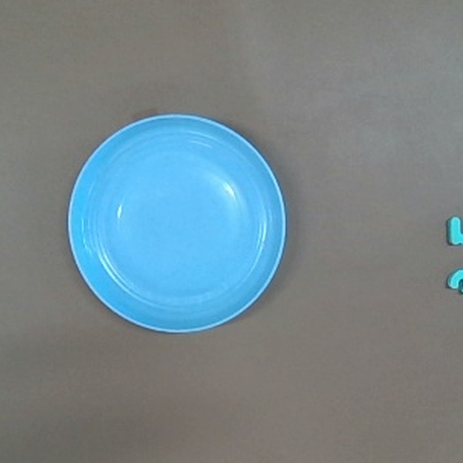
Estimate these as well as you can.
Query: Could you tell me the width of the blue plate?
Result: 7.7 inches.
